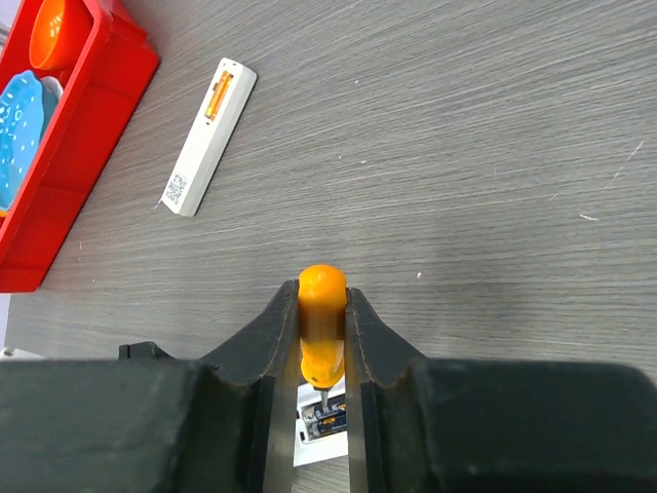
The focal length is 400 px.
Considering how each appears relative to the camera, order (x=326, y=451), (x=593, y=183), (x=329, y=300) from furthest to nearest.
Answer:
(x=326, y=451), (x=593, y=183), (x=329, y=300)

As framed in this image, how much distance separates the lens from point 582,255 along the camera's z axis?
0.201m

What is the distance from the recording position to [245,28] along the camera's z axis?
38.5 cm

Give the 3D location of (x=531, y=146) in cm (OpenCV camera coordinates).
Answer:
(11.2, -5.5, 22.2)

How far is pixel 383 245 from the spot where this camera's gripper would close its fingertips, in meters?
0.126

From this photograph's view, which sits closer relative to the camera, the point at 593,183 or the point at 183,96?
the point at 593,183

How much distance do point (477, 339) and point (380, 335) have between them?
0.150 m

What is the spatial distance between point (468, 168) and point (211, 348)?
25.8cm

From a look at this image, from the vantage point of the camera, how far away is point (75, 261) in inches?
20.98

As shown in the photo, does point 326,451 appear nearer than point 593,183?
No

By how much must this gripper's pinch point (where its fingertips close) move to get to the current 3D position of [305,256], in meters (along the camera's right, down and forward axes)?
(-0.016, -0.010, 0.156)

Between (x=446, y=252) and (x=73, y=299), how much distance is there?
0.498 metres

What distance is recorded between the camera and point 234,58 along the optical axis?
389 millimetres

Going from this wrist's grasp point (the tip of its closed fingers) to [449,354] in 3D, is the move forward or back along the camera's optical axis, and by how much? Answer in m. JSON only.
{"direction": "forward", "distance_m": 0.084}

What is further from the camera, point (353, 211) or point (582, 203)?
point (353, 211)

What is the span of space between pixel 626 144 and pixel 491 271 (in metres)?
0.090

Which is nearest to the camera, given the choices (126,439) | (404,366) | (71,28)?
(126,439)

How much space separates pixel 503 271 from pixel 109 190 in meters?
0.475

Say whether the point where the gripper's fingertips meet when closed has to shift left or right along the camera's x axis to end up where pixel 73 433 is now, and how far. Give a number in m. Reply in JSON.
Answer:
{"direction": "left", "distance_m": 0.017}

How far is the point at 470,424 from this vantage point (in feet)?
0.101

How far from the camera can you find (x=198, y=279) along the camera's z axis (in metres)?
0.376

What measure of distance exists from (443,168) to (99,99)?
40.3cm

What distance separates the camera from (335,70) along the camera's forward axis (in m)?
0.312

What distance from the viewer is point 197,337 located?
36.6 centimetres

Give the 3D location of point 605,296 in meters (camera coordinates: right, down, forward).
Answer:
(0.134, 0.024, 0.193)

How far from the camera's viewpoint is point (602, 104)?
0.670 ft

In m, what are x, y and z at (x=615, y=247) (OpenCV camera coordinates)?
(0.139, 0.000, 0.193)
